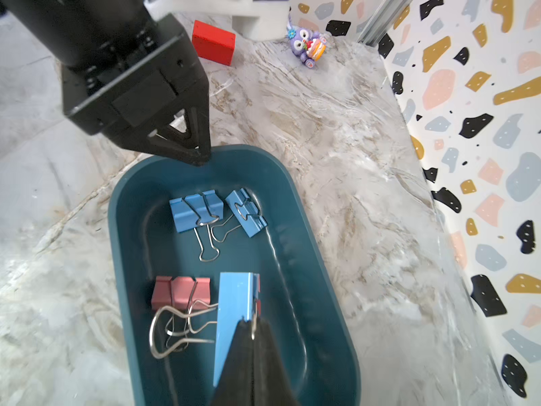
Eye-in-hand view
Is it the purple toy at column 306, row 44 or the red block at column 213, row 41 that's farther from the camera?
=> purple toy
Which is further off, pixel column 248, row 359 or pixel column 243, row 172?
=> pixel column 243, row 172
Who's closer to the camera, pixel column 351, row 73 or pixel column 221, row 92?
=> pixel column 221, row 92
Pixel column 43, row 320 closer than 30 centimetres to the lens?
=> yes
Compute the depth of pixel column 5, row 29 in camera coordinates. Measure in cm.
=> 23.4
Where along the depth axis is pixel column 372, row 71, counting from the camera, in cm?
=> 48.2
